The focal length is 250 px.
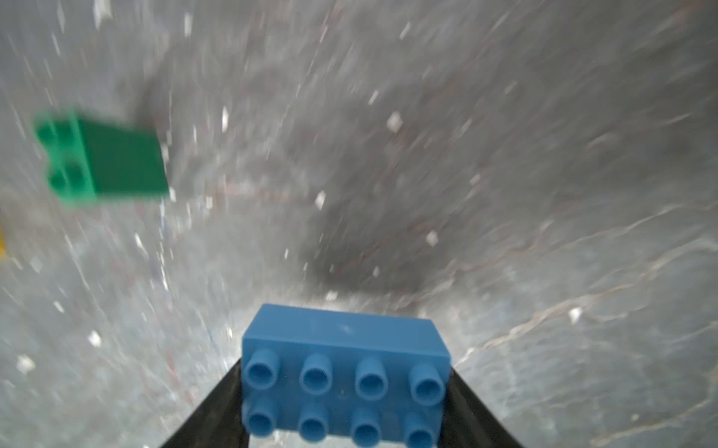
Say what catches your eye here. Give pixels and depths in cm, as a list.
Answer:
- blue eight-stud plastic brick (346, 337): 7.5 cm

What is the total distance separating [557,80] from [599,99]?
2.0cm

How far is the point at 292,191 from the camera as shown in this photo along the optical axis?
0.426 feet

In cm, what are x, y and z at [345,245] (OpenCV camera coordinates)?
(0.0, 1.0, 13.1)

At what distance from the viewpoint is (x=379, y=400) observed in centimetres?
7.4

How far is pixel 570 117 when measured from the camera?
0.116 meters

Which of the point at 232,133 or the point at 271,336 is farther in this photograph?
the point at 232,133

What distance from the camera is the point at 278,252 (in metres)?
0.134

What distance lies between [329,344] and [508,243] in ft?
0.338

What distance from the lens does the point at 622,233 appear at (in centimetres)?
12.0

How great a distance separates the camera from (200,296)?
140mm

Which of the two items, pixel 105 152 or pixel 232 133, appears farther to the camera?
pixel 232 133

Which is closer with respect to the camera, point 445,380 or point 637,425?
point 445,380

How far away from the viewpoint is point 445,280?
12.9cm

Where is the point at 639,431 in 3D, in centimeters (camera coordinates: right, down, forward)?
(15.2, 10.0, 13.0)

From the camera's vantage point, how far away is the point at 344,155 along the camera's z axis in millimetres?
126

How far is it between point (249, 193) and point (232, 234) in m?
0.023
